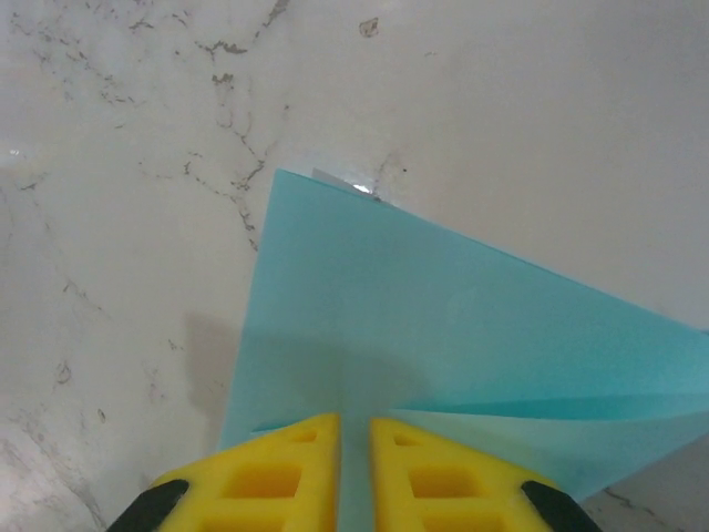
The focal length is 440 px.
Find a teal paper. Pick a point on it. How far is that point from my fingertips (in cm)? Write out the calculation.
Where the fingertips would meet: pixel (357, 438), depth ≈ 9.3 cm
Teal paper: pixel (384, 313), depth ≈ 8.6 cm
Ahead = object depth - fingertip depth = 8.6 - 9.3 = -0.7 cm
Right of the fingertips ≈ 0.5 cm
Down from the fingertips ≈ -2.8 cm
Distance = √(ahead² + right² + down²) = √((-0.7)² + 0.5² + (-2.8)²) = 2.9 cm
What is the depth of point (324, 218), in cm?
9.1
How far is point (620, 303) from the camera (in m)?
0.066
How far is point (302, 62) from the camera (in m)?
0.090
